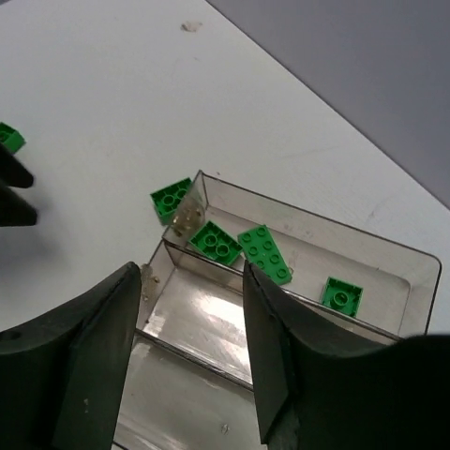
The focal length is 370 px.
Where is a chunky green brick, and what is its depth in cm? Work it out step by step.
Pixel: (216, 244)
Edges: (199, 230), (235, 259)
Apparent size = √((235 - 199)² + (259 - 230)²) = 46 px
Real size ≈ 4.7 cm
Distance = focal length × real size / apparent size = 370 × 4.7 / 46 = 37.8 cm
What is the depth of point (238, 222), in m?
0.399
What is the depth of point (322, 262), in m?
0.370
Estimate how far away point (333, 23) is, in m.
0.378
